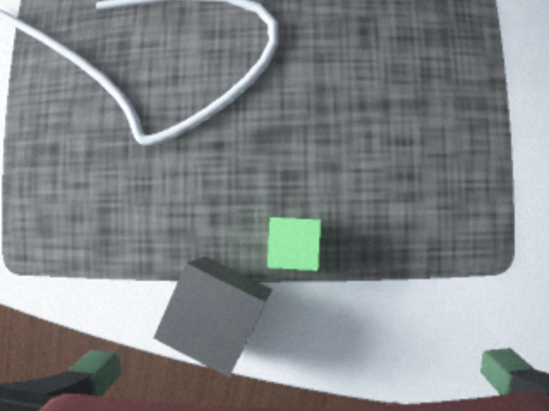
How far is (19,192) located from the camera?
307mm

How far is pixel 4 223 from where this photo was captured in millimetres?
307

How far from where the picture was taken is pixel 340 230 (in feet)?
0.95

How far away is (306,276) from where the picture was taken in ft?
0.95

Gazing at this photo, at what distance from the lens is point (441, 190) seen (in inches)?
11.21

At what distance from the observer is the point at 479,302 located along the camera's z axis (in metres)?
0.28

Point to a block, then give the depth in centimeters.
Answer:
(294,244), 26.3 centimeters

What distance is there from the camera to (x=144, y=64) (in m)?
0.30

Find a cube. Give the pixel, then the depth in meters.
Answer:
(211, 314), 0.247 meters
